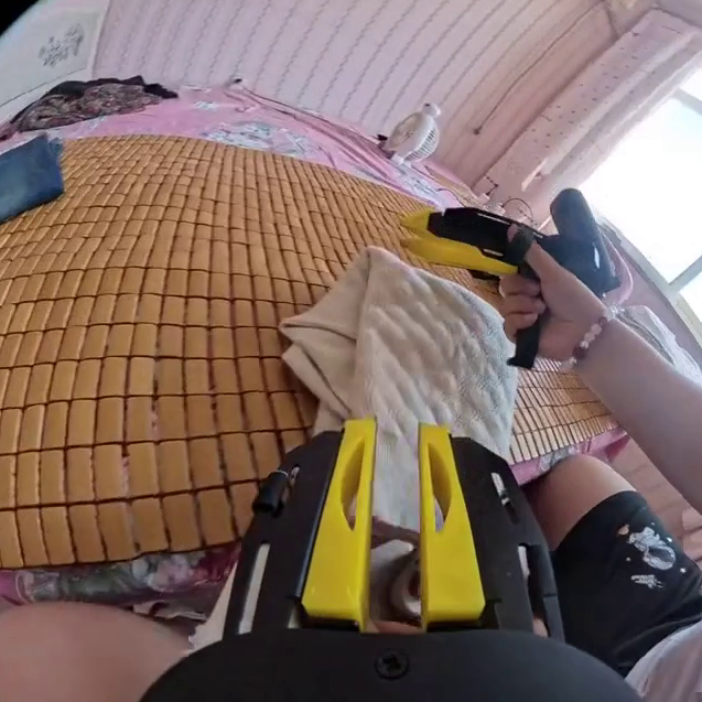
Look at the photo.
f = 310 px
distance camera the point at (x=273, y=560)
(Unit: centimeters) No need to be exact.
6 centimeters
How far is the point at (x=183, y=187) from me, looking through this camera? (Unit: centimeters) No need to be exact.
43 centimeters
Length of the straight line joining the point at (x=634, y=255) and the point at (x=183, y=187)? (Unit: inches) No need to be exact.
78 inches
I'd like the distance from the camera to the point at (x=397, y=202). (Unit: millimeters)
787 millimeters
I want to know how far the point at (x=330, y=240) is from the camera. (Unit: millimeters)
483 millimeters
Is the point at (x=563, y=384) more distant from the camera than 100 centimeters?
No
